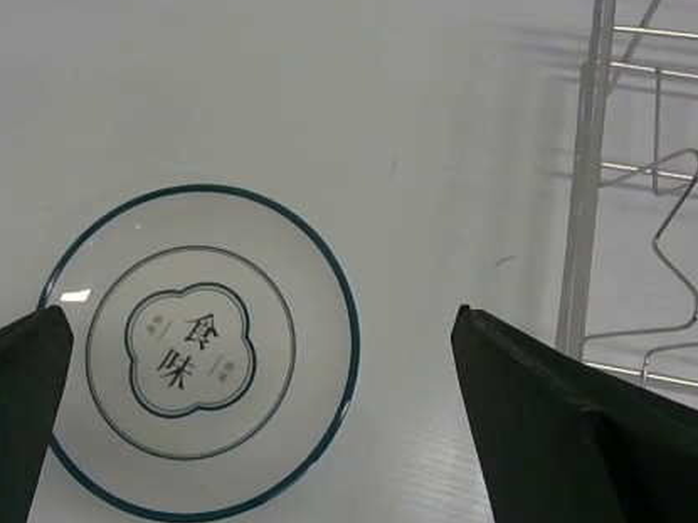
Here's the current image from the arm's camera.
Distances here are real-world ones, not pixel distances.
distance from point (488, 360) to point (31, 229) is roughly 13 inches
Seen from the camera, of point (31, 229) and point (488, 360) the further one is point (31, 229).
Straight-line distance, point (535, 350) to point (586, 81): 13 inches.
The vector from point (253, 138) to point (325, 501) has a length of 8 inches.
The distance between the lens and point (685, 232) is 15 inches.
In the comparison between point (535, 350) and point (253, 138), the closer to the camera is point (535, 350).
